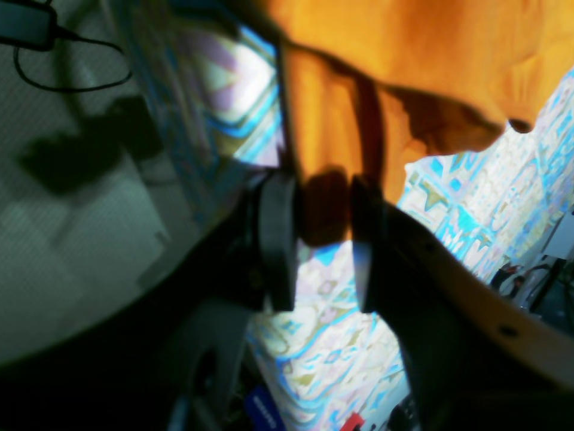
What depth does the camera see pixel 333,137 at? roughly 10.9 centimetres
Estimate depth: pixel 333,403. roughly 24.5 centimetres
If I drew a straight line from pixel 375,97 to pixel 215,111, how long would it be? roughly 5.4 centimetres
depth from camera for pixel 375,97 roughly 11.1 centimetres
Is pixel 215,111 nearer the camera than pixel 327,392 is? yep
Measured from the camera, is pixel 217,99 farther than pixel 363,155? nope
